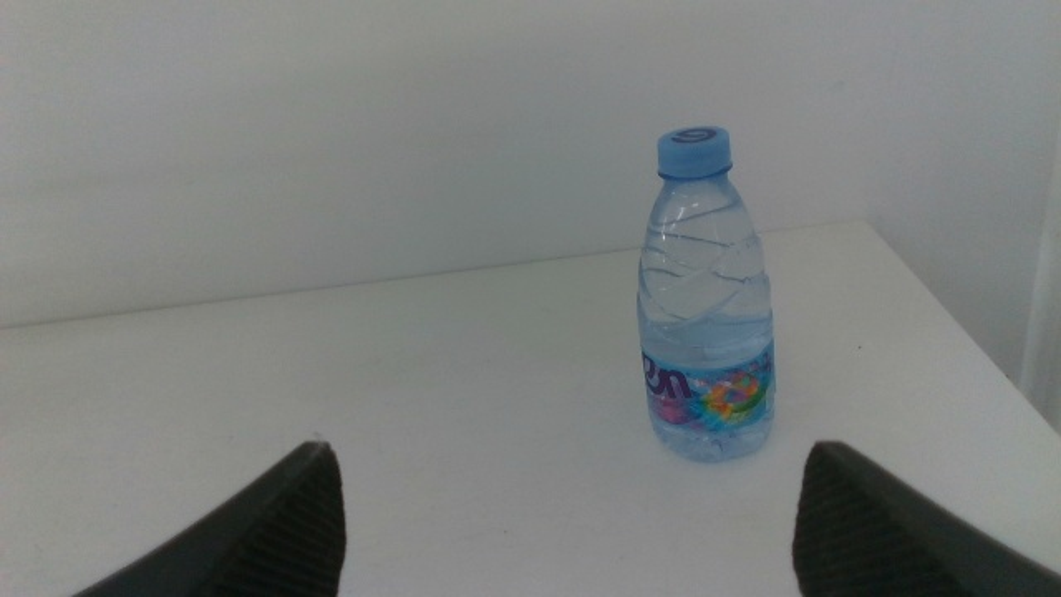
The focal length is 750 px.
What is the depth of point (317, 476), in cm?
10.5
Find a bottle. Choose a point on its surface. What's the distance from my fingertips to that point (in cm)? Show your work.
Where the fingertips would meet: pixel (572, 496), depth: about 11.9 cm
Bottle: pixel (705, 315), depth: about 33.4 cm
Forward = object depth - fingertip depth = 33.4 - 11.9 = 21.5 cm
Right of the fingertips: about 7.1 cm
Down from the fingertips: about -2.3 cm
Straight-line distance = sqrt(forward^2 + right^2 + down^2) = sqrt(21.5^2 + 7.1^2 + (-2.3)^2) = 22.8 cm
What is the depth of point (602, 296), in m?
0.561
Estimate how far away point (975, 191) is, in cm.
58.3
